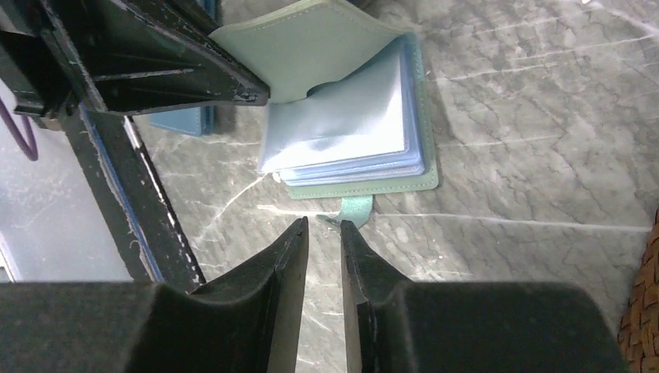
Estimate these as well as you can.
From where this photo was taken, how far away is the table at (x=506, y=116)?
164mm
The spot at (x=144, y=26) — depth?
143mm
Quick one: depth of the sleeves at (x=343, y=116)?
180mm
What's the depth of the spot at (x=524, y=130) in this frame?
161mm
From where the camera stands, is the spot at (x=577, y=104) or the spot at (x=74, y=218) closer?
the spot at (x=577, y=104)
